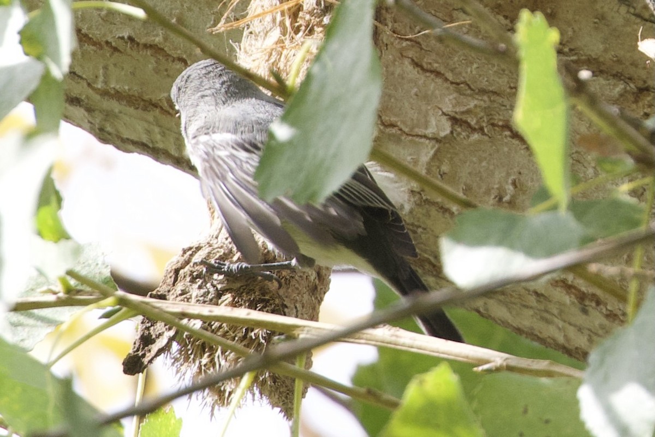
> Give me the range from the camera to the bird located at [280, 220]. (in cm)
Looking through the camera, the bird located at [280, 220] is about 40.1 centimeters away.
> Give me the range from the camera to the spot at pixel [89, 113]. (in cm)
Looking through the camera, the spot at pixel [89, 113] is about 49.2 centimeters away.
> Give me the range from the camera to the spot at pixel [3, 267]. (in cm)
Looking through the camera, the spot at pixel [3, 267] is about 21.0 centimeters away.
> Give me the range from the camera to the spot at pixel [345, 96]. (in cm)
Looking through the camera, the spot at pixel [345, 96] is about 22.4 centimeters away.
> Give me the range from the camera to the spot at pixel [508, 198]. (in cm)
Looking through the camera, the spot at pixel [508, 198] is about 41.0 centimeters away.
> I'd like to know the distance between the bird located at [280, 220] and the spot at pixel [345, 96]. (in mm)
From the bird located at [280, 220] to the spot at pixel [345, 96] it is 179 millimeters.
